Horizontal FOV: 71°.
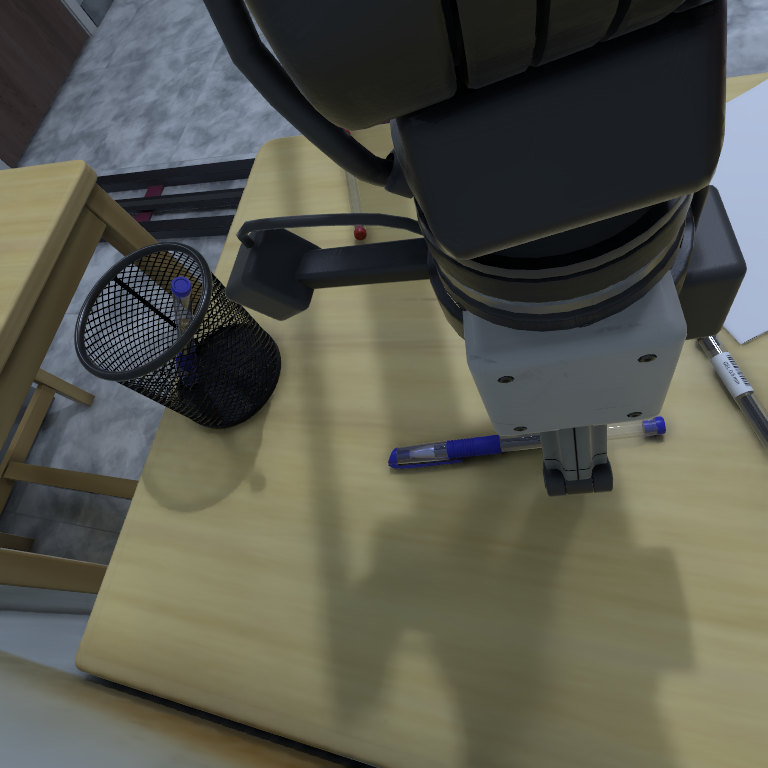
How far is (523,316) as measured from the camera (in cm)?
13.1

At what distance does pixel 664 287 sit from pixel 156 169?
6.745ft

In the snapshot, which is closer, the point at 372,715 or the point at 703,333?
the point at 703,333

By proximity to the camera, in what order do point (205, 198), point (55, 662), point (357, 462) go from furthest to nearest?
1. point (205, 198)
2. point (55, 662)
3. point (357, 462)

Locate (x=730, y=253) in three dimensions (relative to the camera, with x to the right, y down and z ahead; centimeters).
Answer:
(9.0, -3.4, 14.1)

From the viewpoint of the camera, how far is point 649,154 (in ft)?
0.313

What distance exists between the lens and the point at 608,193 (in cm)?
10.0

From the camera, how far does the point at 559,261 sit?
11.6cm

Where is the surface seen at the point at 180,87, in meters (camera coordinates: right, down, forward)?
(-0.763, -1.112, 2.034)

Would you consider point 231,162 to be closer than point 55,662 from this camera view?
No

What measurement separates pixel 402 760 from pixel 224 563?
5.85 inches

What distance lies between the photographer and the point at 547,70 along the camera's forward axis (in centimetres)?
8.9

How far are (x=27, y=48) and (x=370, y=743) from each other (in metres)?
2.845

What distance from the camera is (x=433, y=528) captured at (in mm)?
305

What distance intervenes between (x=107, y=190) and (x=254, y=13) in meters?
2.142

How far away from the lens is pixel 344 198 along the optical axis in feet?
1.431

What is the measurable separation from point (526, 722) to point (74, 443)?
4.904 feet

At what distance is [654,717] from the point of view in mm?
240

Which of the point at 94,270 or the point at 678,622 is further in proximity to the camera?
the point at 94,270

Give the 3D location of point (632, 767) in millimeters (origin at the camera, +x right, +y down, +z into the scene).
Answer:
(108, 166, 235)

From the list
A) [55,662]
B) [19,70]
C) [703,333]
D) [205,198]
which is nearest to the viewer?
[703,333]

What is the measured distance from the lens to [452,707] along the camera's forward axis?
0.266m

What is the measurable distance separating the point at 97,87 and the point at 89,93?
41 mm
